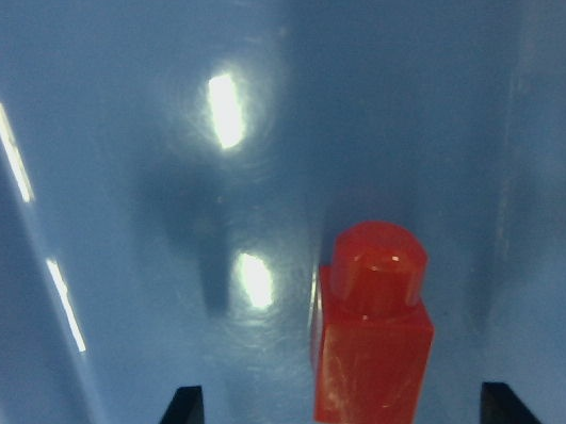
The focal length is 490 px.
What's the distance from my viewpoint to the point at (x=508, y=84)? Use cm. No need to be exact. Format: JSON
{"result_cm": 16}
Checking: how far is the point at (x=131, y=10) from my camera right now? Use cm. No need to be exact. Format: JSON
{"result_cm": 16}
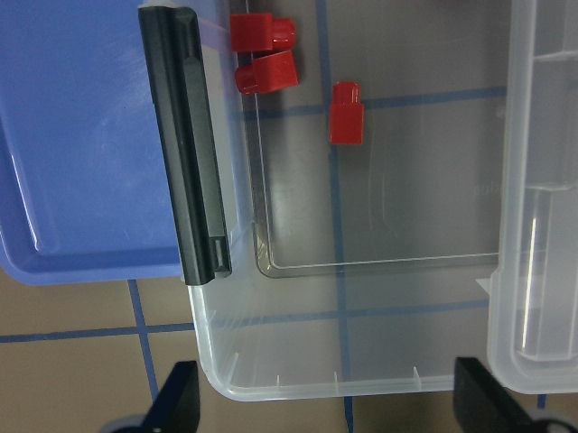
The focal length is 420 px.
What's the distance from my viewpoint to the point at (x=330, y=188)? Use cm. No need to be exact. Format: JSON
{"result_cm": 44}
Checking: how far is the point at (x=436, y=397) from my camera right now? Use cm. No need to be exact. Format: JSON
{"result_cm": 51}
